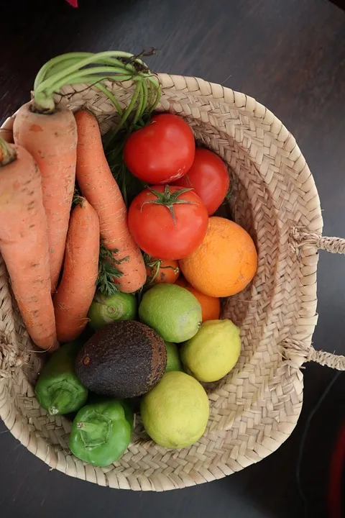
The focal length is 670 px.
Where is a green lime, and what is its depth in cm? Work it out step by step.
Pixel: (175, 411)
Edge pixels: (169, 447), (182, 372)
Size in pixels = sqrt((182 - 169)^2 + (447 - 372)^2) = 76 px
Actual size ≈ 7.2 cm
Distance from the camera = focal length * actual size / size in pixels = 670 * 7.2 / 76 = 63.5 cm
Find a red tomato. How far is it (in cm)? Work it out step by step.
Pixel: (167, 221)
Edge pixels: (128, 212), (206, 230)
Size in pixels = sqrt((206 - 128)^2 + (230 - 212)^2) = 80 px
Actual size ≈ 7.3 cm
Distance from the camera = focal length * actual size / size in pixels = 670 * 7.3 / 80 = 61.1 cm
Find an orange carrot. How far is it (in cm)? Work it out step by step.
Pixel: (52, 169)
Edge pixels: (30, 103), (54, 288)
Size in pixels = sqrt((54 - 30)^2 + (288 - 103)^2) = 187 px
Actual size ≈ 15.4 cm
Distance from the camera = focal length * actual size / size in pixels = 670 * 15.4 / 187 = 55.2 cm
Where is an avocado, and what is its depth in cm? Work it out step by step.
Pixel: (122, 360)
Edge pixels: (75, 373), (164, 348)
Size in pixels = sqrt((164 - 75)^2 + (373 - 348)^2) = 92 px
Actual size ≈ 8.5 cm
Distance from the camera = focal length * actual size / size in pixels = 670 * 8.5 / 92 = 61.9 cm
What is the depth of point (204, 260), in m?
0.667
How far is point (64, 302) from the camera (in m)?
0.664
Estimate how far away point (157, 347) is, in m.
0.627
